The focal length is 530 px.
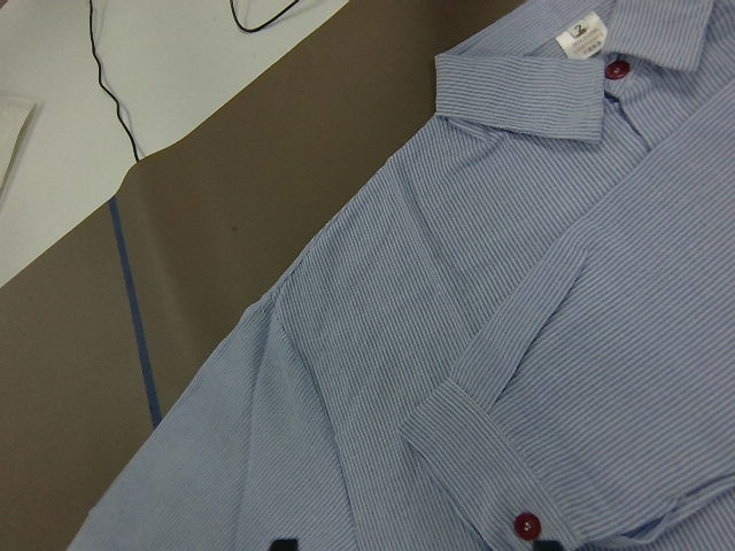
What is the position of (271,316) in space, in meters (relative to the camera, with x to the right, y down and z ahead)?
(-0.070, 0.031, 0.384)

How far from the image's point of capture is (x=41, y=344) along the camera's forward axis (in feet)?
1.655

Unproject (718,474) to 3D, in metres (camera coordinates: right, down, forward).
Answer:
(0.159, 0.091, 0.240)

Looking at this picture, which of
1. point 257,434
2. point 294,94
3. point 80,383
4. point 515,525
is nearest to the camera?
point 515,525

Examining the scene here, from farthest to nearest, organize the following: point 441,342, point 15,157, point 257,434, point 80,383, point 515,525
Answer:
point 15,157
point 80,383
point 257,434
point 441,342
point 515,525

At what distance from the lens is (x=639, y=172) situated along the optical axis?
288 millimetres

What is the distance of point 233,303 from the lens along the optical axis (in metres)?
0.406

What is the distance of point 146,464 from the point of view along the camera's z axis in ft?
1.329

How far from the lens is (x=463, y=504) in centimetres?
29.1

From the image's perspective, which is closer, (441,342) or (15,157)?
(441,342)

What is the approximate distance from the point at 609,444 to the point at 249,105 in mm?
367

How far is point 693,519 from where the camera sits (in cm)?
24.1

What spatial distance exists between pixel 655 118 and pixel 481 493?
0.739ft

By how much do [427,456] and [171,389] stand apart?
0.712 feet

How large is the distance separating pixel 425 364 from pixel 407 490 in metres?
0.073

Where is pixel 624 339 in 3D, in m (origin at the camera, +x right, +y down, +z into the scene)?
(0.131, 0.034, 0.273)

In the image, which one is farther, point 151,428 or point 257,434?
point 151,428

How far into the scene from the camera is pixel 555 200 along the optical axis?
0.309 metres

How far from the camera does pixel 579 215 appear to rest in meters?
0.299

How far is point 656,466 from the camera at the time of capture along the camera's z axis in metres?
0.252

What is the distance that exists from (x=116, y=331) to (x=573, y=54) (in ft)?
1.354

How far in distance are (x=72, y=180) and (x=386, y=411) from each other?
24.45 inches

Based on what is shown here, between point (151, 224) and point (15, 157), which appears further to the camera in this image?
point (15, 157)
